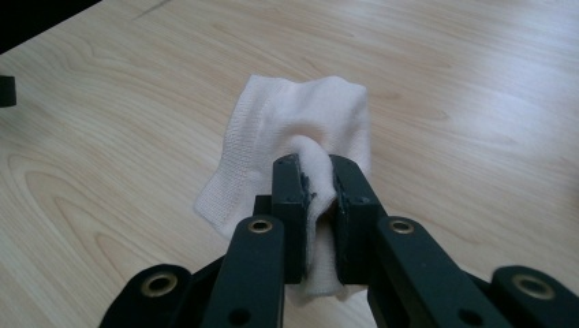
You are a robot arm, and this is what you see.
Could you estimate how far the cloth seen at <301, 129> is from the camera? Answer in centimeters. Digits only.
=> 10.8
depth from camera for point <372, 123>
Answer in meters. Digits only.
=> 0.238
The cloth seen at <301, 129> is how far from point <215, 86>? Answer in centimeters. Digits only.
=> 18.7
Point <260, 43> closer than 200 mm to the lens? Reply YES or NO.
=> NO
